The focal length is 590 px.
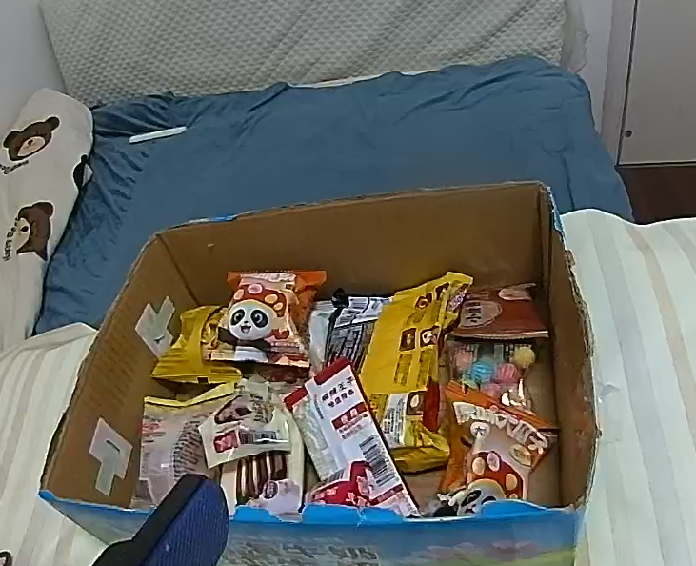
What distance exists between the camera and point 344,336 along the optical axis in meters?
0.471

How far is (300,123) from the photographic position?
5.280ft

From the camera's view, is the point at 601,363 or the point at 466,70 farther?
the point at 466,70

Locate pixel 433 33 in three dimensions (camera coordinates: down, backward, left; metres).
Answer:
(-0.753, -1.650, -0.232)

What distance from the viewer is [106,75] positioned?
172.1 cm

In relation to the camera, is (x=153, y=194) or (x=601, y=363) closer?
(x=601, y=363)

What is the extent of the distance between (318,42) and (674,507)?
65.37 inches

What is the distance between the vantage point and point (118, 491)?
0.418 meters

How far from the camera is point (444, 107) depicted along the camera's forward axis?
60.82 inches

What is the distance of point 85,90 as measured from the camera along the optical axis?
5.716 feet

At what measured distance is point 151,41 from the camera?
166.1 cm

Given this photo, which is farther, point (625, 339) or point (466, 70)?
point (466, 70)

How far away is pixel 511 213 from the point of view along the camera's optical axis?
0.442m

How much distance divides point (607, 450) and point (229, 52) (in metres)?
1.678

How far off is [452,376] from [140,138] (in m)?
1.532

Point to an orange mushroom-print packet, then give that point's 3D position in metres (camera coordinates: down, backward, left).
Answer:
(493, 448), at (0.102, -0.344, -0.088)

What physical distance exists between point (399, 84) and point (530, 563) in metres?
1.551

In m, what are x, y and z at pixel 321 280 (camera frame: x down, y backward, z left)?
(-0.002, -0.494, 0.023)
